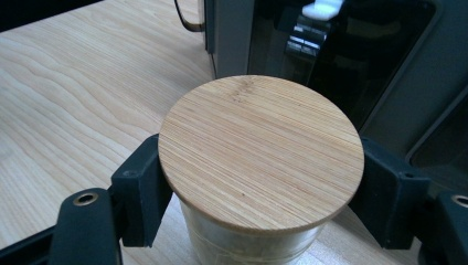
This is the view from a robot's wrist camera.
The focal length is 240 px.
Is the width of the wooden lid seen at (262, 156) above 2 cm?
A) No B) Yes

B

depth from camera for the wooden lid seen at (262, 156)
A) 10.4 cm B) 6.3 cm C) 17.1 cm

B

